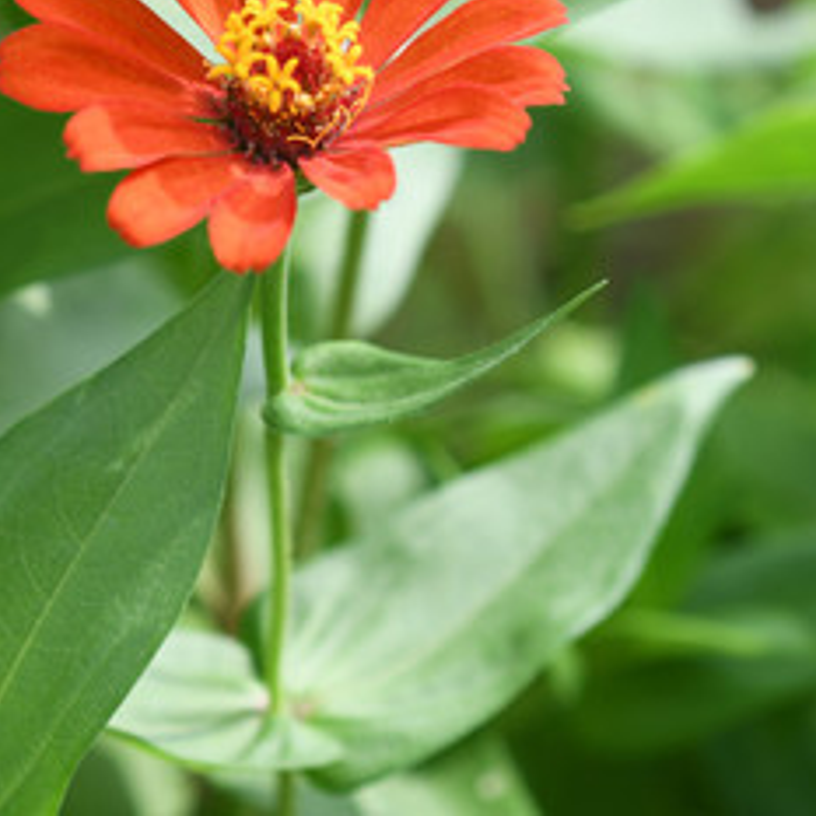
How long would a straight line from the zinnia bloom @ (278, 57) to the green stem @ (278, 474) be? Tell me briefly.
Somewhere around 37 millimeters.
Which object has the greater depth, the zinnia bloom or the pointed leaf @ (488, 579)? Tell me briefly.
Looks like the pointed leaf.
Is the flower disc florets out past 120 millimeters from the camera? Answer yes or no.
Yes
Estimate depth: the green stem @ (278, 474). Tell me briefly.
281 millimeters, roughly.
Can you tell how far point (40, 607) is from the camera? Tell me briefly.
About 278 millimeters from the camera.
